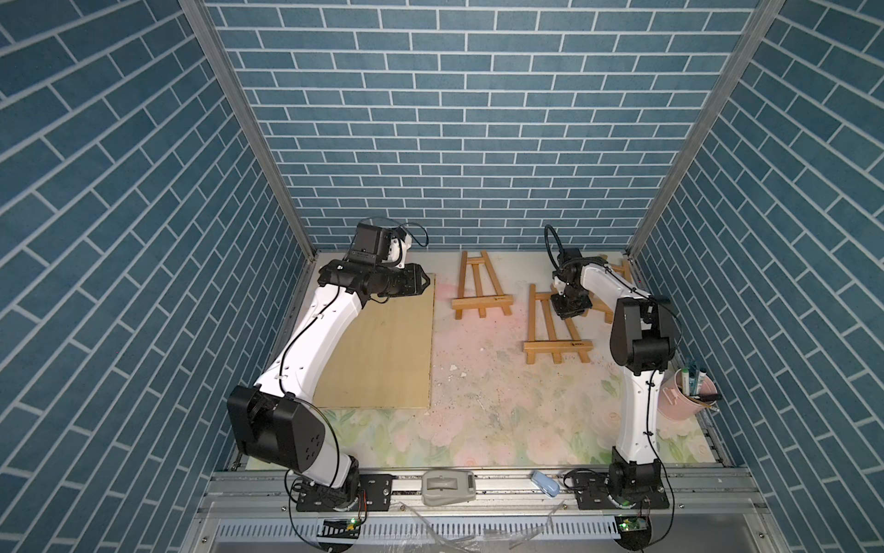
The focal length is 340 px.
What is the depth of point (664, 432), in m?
0.839
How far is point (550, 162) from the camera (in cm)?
100.1
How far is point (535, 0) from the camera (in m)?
0.711
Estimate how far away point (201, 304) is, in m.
0.734
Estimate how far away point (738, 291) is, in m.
0.801
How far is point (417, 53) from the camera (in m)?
0.783
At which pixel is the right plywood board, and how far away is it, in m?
(383, 359), 0.940 m
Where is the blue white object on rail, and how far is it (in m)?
(547, 484), 0.752 m
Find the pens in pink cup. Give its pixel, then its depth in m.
(693, 377), 0.824 m
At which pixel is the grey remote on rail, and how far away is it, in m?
(439, 488), 0.719 m
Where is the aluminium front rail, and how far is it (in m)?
(522, 511), 0.737 m
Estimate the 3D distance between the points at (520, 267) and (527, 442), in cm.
63.3
